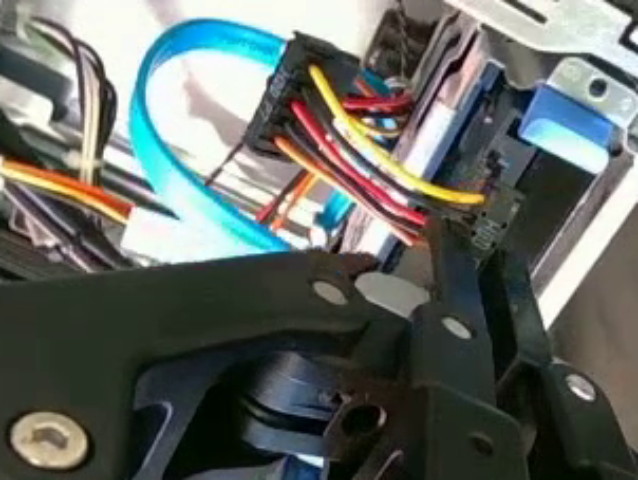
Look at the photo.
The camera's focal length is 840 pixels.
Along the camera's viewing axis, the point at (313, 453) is 11.3 cm out.
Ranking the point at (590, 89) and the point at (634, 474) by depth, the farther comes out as the point at (590, 89).
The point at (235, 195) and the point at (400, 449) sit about 25.5 cm from each other.
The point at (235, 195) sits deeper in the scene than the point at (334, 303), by 22.3 cm.
